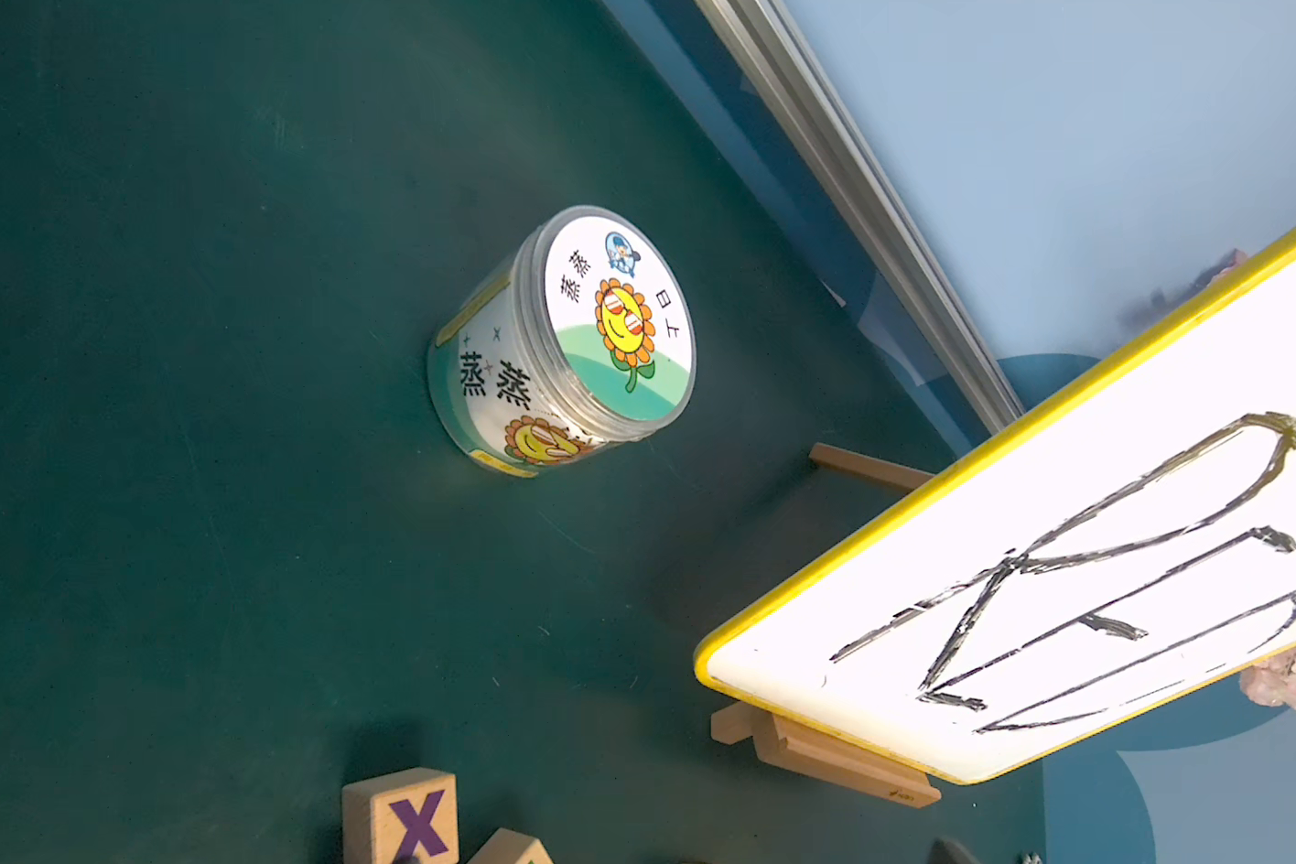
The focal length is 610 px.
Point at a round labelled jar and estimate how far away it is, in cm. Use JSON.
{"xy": [565, 352], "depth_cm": 21.2}
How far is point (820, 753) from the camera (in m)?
0.333
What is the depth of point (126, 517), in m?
0.188
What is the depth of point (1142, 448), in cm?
22.2
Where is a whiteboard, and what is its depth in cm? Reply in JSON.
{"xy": [1169, 527], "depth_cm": 26.4}
